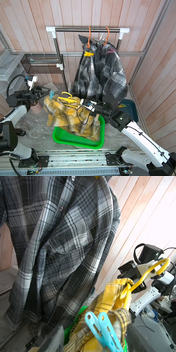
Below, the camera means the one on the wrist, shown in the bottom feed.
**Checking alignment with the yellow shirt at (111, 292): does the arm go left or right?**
right

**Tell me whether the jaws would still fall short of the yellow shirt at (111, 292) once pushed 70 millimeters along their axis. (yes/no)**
yes

